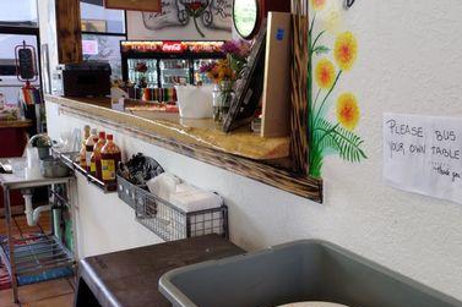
Question: How far is the wire basket on wall at column 172, row 215 from me, looking through this camera?
Answer: 221 cm

Question: Give the depth of the condiment bottle at column 109, row 163 relative to the camera.
Answer: 283 cm

Question: Please report the distance between the lens and the spot at column 352, row 173.
Answer: 173 cm

Question: distance camera the spot at column 438, row 55
Answer: 153 cm

Question: How long would a straight line from the condiment bottle at column 109, row 163 to the wire basket on wall at column 172, row 215 be?
Answer: 75 cm

Question: How far are the spot at column 438, row 55 and the spot at column 444, row 60 from each other?
Answer: 2 cm

